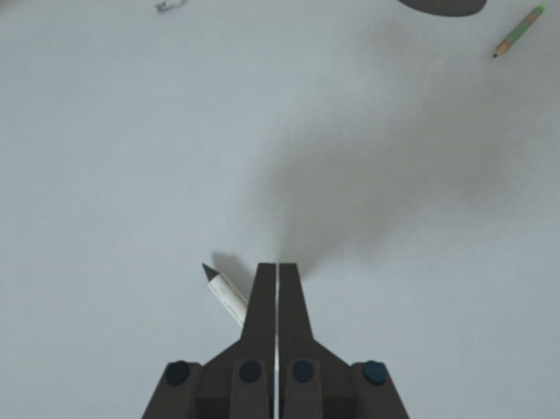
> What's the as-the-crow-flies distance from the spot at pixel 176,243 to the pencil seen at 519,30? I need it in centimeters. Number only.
32.9
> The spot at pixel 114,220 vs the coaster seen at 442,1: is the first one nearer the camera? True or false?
true
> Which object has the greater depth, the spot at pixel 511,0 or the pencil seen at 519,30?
spot at pixel 511,0
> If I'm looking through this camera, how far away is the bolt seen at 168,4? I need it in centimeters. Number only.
22.4
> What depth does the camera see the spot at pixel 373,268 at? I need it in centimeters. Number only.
11.8
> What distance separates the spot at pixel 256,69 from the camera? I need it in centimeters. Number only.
19.0
